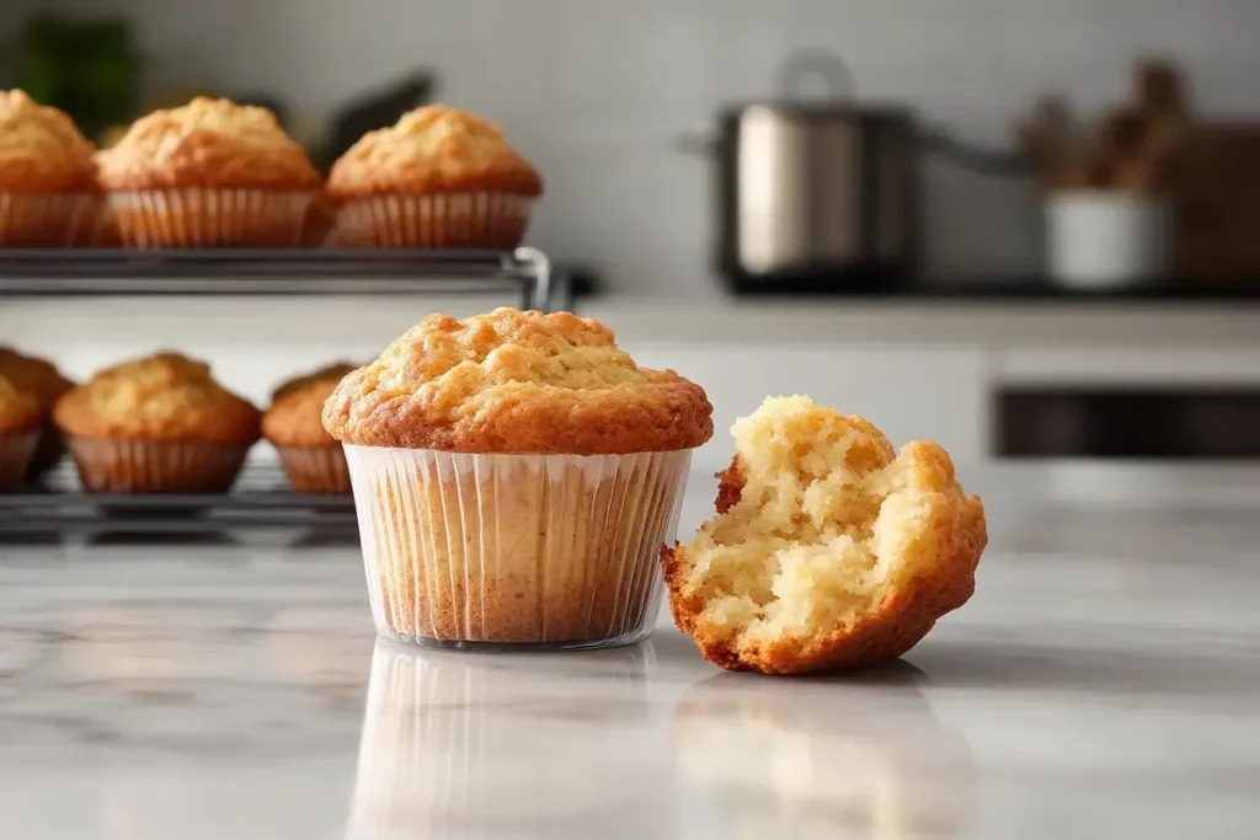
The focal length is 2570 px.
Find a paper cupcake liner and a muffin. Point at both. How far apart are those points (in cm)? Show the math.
Paper cupcake liner: at (514, 542), depth ~ 52.7 cm
Muffin: at (517, 479), depth ~ 52.4 cm
Gap across the image ~ 1.3 cm
Depth gap = 52.7 - 52.4 = 0.3 cm
Total distance = sqrt(gap across the image**2 + depth gap**2) = sqrt(1.3**2 + 0.3**2) = 1.3 cm
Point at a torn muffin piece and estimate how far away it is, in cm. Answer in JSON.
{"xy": [823, 545], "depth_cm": 51.7}
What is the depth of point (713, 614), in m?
0.51
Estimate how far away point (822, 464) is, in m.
0.53
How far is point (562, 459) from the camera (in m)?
0.52
